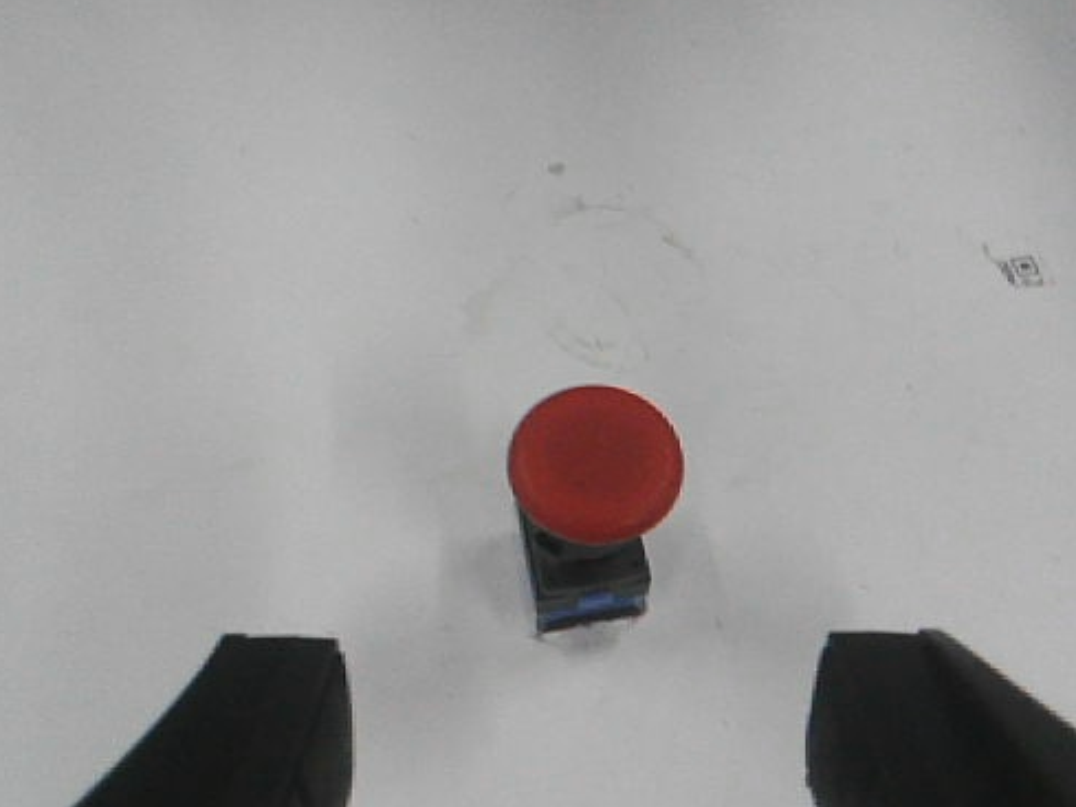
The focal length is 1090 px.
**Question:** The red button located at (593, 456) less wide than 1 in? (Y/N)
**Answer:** N.

